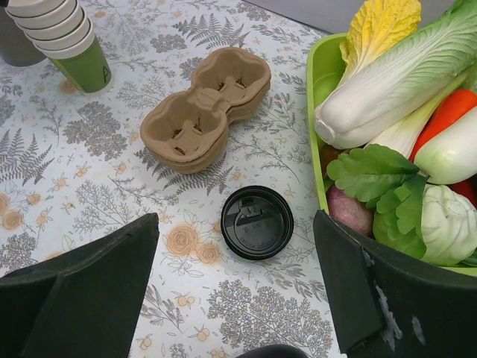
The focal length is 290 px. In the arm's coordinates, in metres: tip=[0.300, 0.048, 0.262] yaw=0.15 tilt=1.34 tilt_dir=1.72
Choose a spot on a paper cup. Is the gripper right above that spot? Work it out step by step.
Paper cup: pixel (60, 30)
Going straight down, the gripper lands at: (243, 286)
Offset right in the picture ~ -0.243 m
Offset up in the picture ~ 0.311 m
Picture right, in the arm's axes = (cos(yaw), sin(yaw)) = (cos(0.15), sin(0.15)) = (0.989, 0.149)
Picture up, in the arm's axes = (-sin(yaw), cos(yaw)) = (-0.149, 0.989)
Move = offset right * picture right + offset up * picture up = -0.243 * (0.989, 0.149) + 0.311 * (-0.149, 0.989) = (-0.287, 0.271) m
Goal = tip + move = (0.300, 0.048) + (-0.287, 0.271) = (0.013, 0.319) m
Distance to move = sqrt((-0.287)**2 + 0.271**2) = 0.395 m
Lined up (within 0.02 m)? 0.395 >= 0.02, so no
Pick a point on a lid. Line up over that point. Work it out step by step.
Lid: pixel (257, 218)
Going straight down, the gripper lands at: (243, 286)
Offset right in the picture ~ 0.019 m
Offset up in the picture ~ 0.081 m
Picture right, in the arm's axes = (cos(yaw), sin(yaw)) = (cos(0.15), sin(0.15)) = (0.989, 0.149)
Picture up, in the arm's axes = (-sin(yaw), cos(yaw)) = (-0.149, 0.989)
Move = offset right * picture right + offset up * picture up = 0.019 * (0.989, 0.149) + 0.081 * (-0.149, 0.989) = (0.007, 0.083) m
Goal = tip + move = (0.300, 0.048) + (0.007, 0.083) = (0.307, 0.131) m
Distance to move = sqrt(0.007**2 + 0.083**2) = 0.083 m
Lined up before moving (within 0.02 m)? 0.083 >= 0.02, so no
